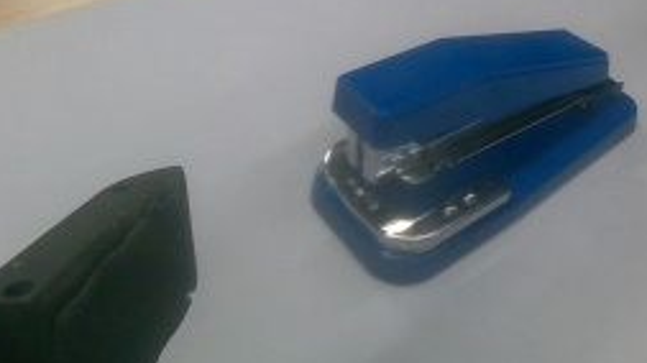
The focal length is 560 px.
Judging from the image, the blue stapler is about 115 mm long.
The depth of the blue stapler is 176 mm.
